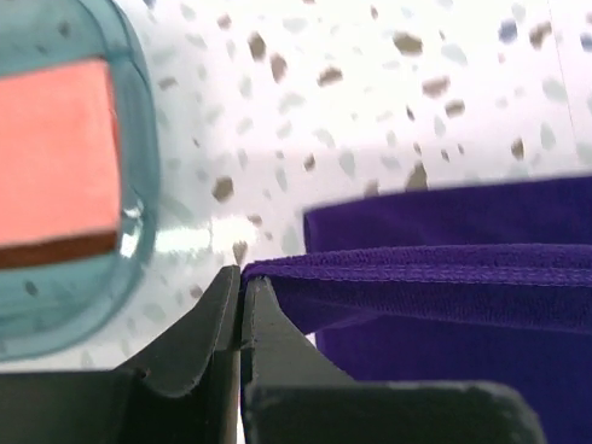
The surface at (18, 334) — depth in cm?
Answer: 29.2 cm
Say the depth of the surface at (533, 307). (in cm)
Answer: 15.8 cm
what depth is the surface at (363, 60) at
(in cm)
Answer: 34.8 cm
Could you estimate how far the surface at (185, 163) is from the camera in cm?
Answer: 35.3 cm
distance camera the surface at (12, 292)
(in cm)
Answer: 33.0 cm
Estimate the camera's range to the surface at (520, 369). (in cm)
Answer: 30.1 cm
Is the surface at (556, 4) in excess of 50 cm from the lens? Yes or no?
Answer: no
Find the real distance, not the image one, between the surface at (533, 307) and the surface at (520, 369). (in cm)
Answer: 16.8 cm
